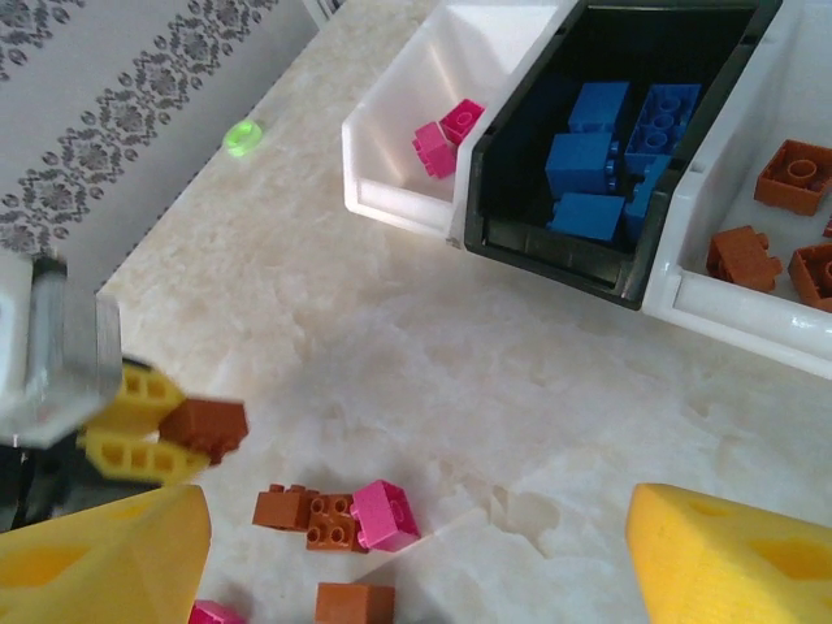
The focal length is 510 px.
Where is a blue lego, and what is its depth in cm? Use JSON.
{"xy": [585, 215], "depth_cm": 31.2}
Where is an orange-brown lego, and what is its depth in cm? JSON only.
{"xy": [793, 182], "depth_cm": 28.3}
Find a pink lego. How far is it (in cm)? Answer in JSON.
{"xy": [382, 512], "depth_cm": 27.8}
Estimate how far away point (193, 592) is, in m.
0.089
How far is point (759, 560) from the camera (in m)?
0.065
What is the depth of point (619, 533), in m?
0.256
